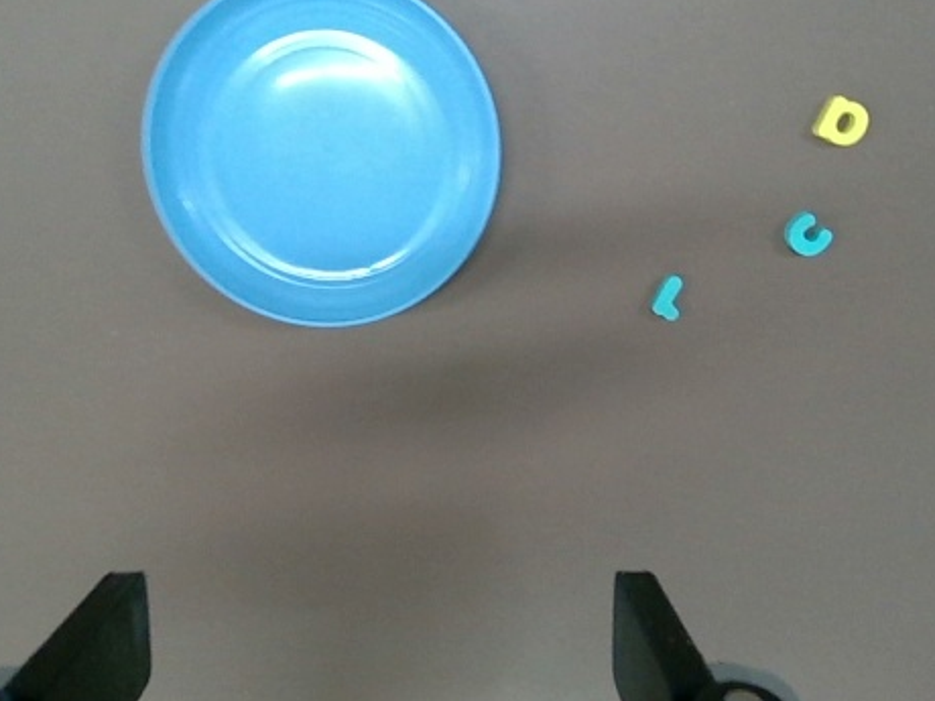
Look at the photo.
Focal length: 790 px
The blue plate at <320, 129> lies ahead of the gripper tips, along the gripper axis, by 30.0 centimeters.
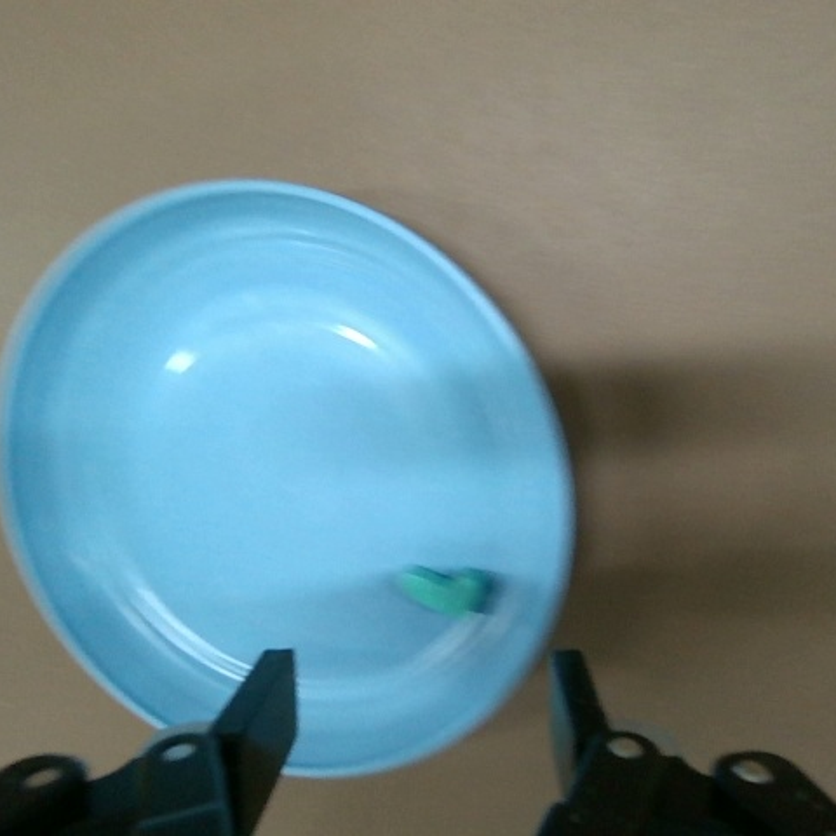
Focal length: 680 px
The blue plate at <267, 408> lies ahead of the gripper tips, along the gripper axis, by 7.3 centimeters.
